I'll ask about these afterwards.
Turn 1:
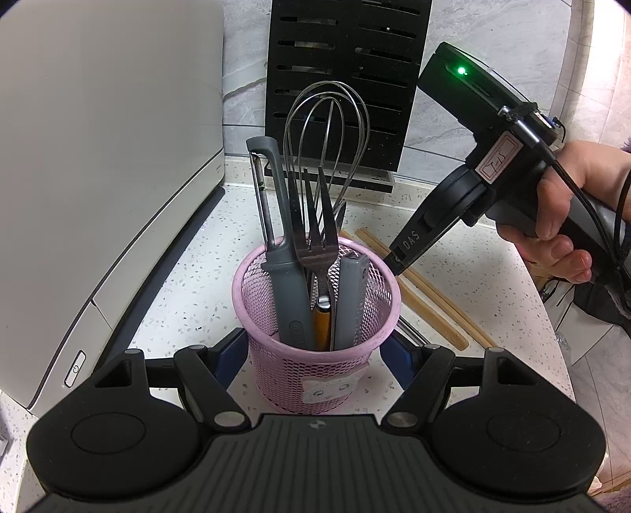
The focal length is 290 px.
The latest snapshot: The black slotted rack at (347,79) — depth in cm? 26.5 cm
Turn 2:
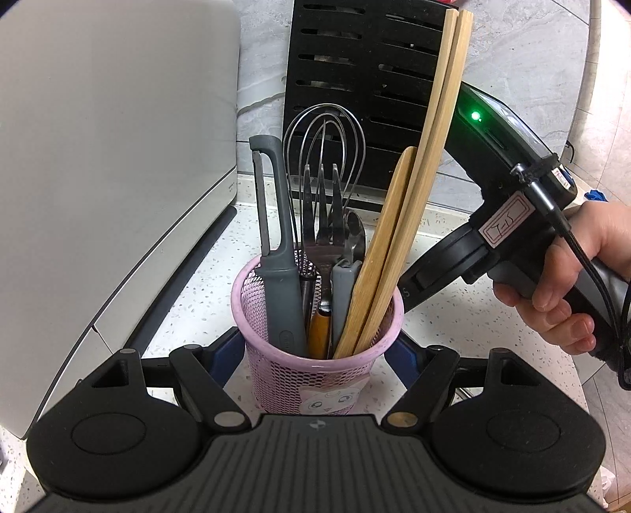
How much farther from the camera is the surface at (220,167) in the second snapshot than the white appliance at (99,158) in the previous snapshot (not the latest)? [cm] 16.7 cm
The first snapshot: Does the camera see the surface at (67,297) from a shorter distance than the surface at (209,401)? nope
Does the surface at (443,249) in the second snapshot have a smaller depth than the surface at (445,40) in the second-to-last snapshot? yep
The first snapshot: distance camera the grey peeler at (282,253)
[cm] 14.1 cm
